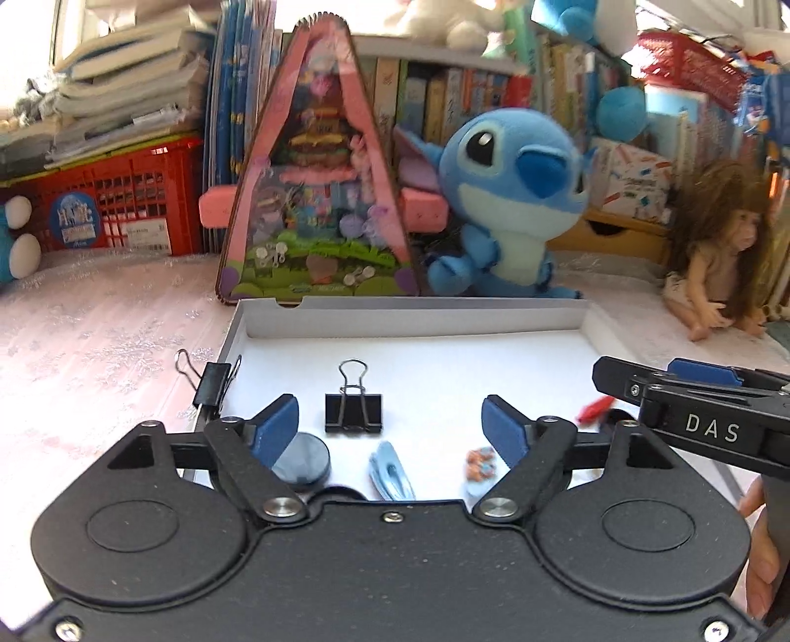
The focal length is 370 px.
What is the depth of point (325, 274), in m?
0.316
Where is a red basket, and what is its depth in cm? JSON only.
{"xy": [114, 203], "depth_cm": 32.6}
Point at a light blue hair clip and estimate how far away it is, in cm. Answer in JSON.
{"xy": [393, 472], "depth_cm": 17.3}
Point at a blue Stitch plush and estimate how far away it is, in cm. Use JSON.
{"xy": [514, 198], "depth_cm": 28.4}
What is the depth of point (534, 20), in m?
0.339
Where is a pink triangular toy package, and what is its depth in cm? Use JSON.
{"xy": [316, 188], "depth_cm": 28.7}
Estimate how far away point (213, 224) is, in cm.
31.2
